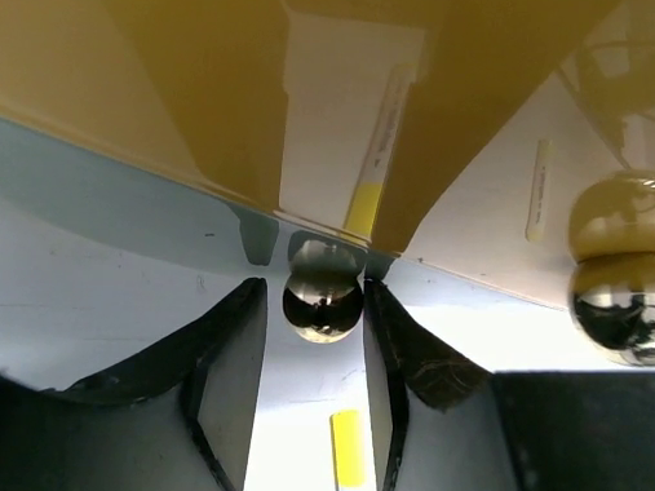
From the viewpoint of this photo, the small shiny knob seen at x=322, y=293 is 5.5 inches away.
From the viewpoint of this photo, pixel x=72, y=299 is 6.0 inches away.
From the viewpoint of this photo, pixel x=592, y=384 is 1.3 inches away.
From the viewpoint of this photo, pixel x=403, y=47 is 1.8 inches away.
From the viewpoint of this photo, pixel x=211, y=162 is 2.9 inches away.
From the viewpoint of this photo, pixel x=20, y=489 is 1.6 inches away.
